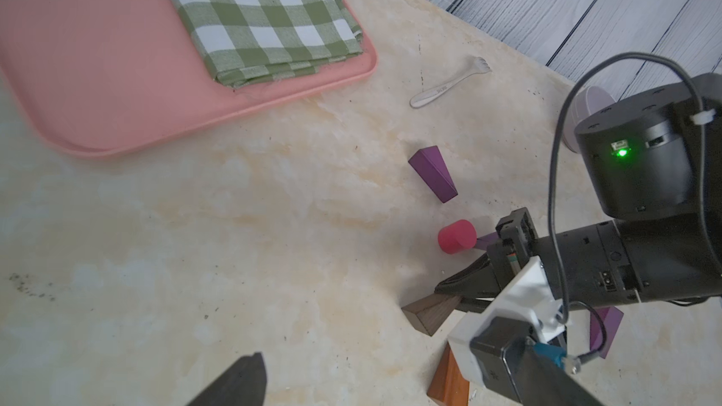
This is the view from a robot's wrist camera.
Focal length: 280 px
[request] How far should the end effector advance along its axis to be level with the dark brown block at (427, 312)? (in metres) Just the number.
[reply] 0.125
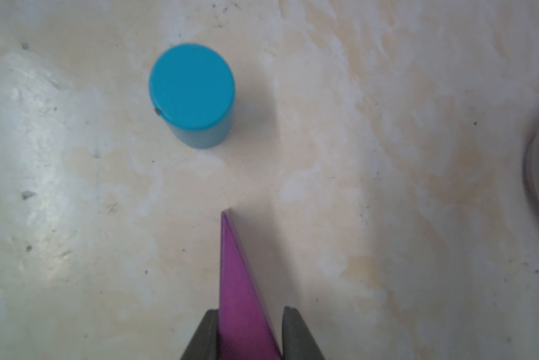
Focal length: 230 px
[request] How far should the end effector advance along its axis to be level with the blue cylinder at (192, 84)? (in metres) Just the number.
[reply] 0.025
